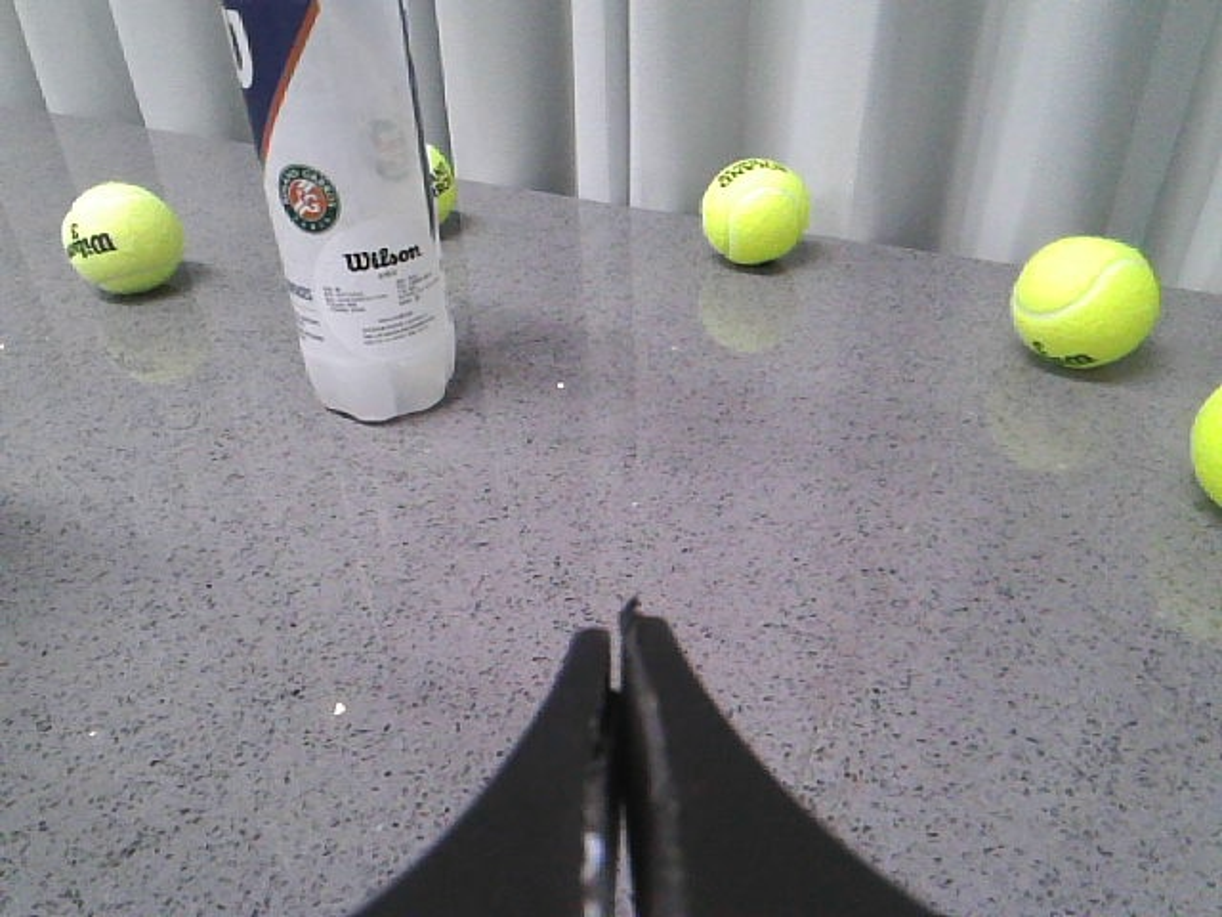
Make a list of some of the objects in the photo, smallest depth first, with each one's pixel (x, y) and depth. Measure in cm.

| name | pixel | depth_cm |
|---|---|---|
| yellow tennis ball | [1205, 436] | 39.2 |
| yellow tennis ball | [1079, 302] | 46.9 |
| yellow tennis ball | [121, 237] | 56.4 |
| yellow tennis ball | [753, 211] | 58.5 |
| yellow tennis ball | [442, 176] | 64.7 |

